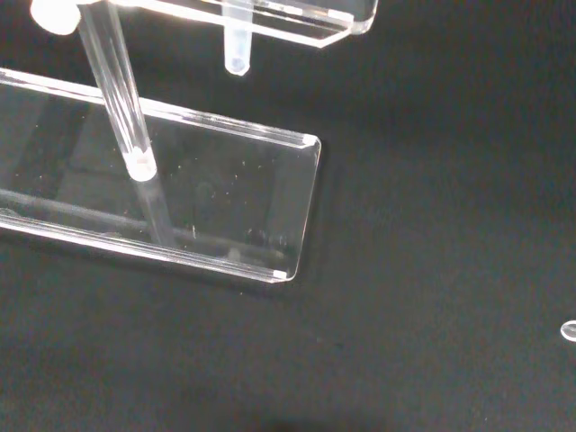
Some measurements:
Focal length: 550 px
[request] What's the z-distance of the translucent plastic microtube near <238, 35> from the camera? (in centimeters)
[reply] approx. 20 cm
